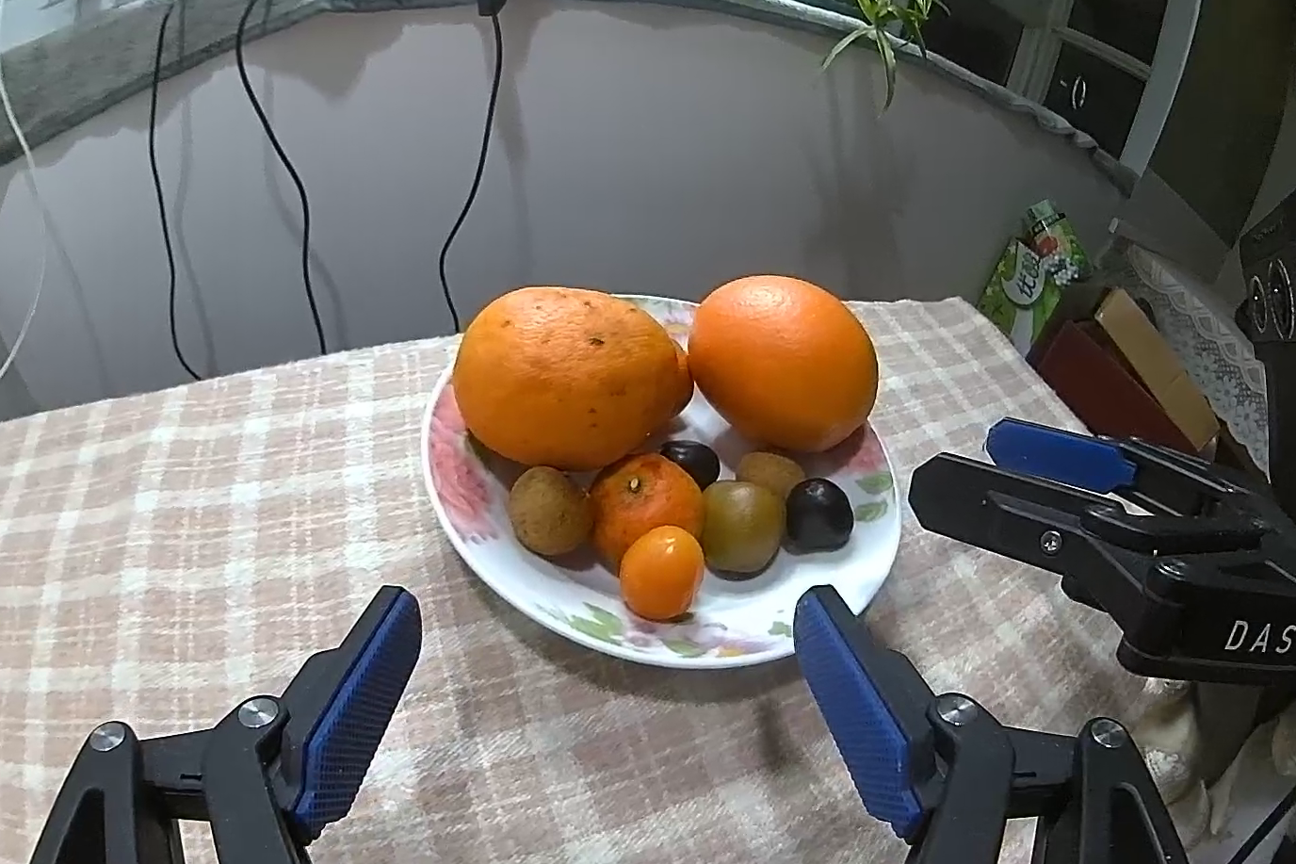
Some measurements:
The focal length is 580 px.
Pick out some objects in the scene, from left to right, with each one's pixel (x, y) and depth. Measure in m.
- brown round fruit: [550, 516]; 0.166 m
- large orange fruit: [564, 379]; 0.162 m
- large orange fruit: [633, 497]; 0.177 m
- black round fruit: [696, 458]; 0.205 m
- white floral plate: [731, 622]; 0.164 m
- brown round fruit: [744, 523]; 0.184 m
- brown round fruit: [780, 474]; 0.204 m
- large orange fruit: [782, 359]; 0.189 m
- black round fruit: [819, 516]; 0.184 m
- green snack package: [1019, 296]; 0.650 m
- green snack package: [1046, 230]; 0.590 m

